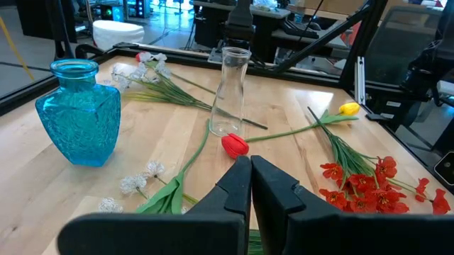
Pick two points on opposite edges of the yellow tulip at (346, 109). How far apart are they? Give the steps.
Real size: about 5.2 cm
Opposite edges: (339, 109), (360, 109)
Size in pixels = 360 - 339 = 21 px
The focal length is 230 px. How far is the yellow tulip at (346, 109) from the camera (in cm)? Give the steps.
Depth = focal length * real size / size in pixels = 230 * 5.2 / 21 = 57.0 cm
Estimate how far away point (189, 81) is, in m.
0.597
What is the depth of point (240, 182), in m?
0.076
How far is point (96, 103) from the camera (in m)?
0.262
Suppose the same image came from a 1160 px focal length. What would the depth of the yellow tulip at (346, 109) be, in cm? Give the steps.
Depth = focal length * real size / size in pixels = 1160 * 5.2 / 21 = 287.2 cm
